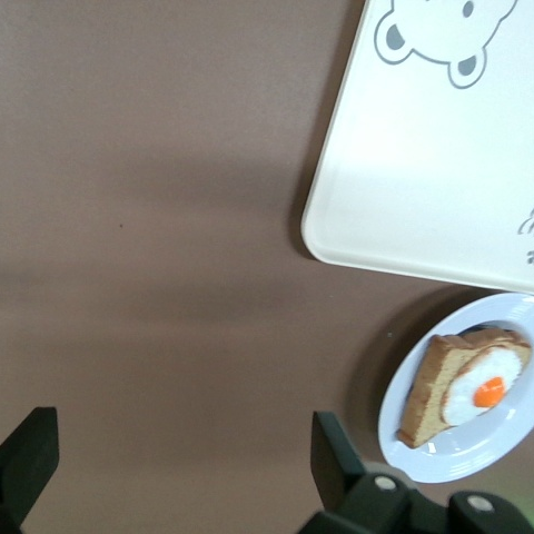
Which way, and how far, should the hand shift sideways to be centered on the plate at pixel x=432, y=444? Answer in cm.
Measured sideways from the fingers, the position of the plate at pixel x=432, y=444 is 23.8 centimetres to the right.

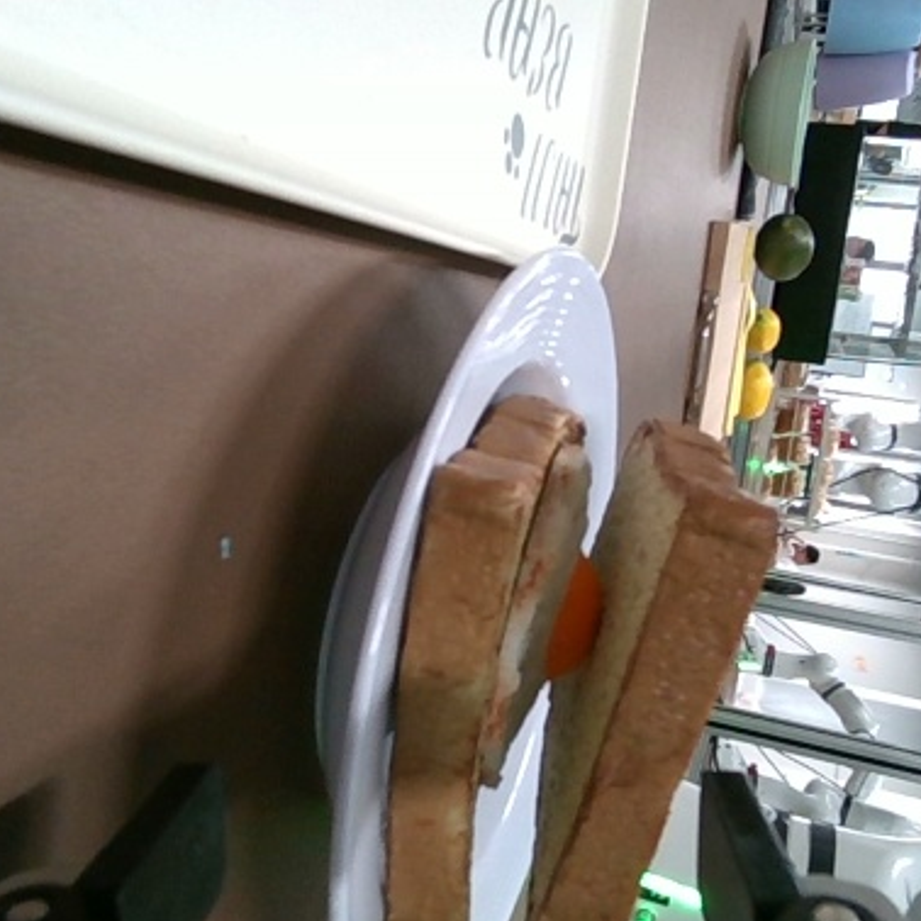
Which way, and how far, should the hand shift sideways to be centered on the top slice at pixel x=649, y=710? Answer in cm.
Measured sideways from the fingers, the position of the top slice at pixel x=649, y=710 is 3.7 centimetres to the right.

